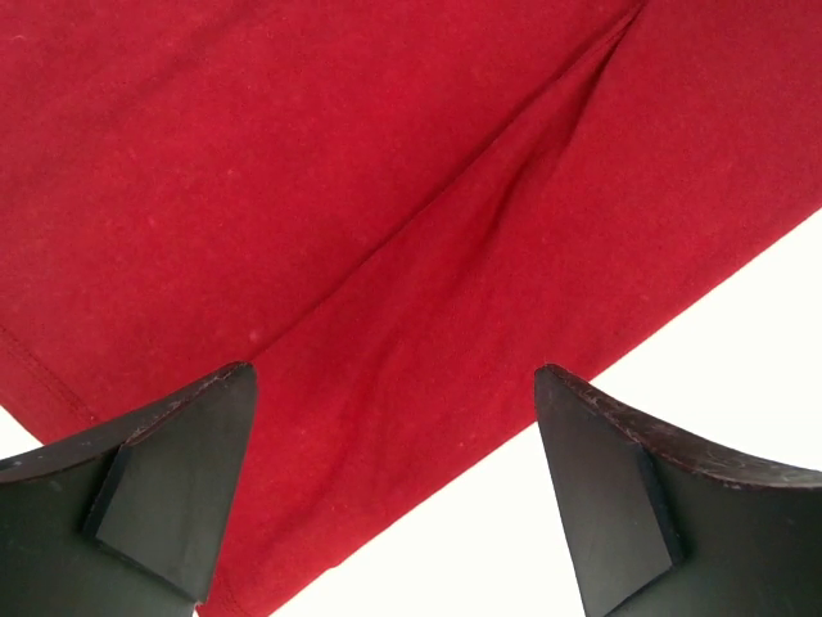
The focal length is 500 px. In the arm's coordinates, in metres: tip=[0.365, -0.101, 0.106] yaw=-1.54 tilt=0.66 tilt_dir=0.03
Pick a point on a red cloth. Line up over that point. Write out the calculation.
Red cloth: at (406, 205)
Spot straight below the gripper: (402, 307)
Error right in the picture ≈ 0.002 m
Error up in the picture ≈ 0.047 m
Picture right, in the arm's axes = (cos(yaw), sin(yaw)) = (cos(-1.54), sin(-1.54)) = (0.031, -1.000)
Picture up, in the arm's axes = (-sin(yaw), cos(yaw)) = (1.000, 0.031)
Move = error right × picture right + error up × picture up = 0.002 × (0.031, -1.000) + 0.047 × (1.000, 0.031) = (0.047, -0.001) m
Goal = tip + move = (0.365, -0.101) + (0.047, -0.001) = (0.412, -0.102) m
Distance to move = √(0.047² + (-0.001)²) = 0.047 m
Lined up to begin with (within 0.02 m)? 0.047 ≥ 0.02, so no
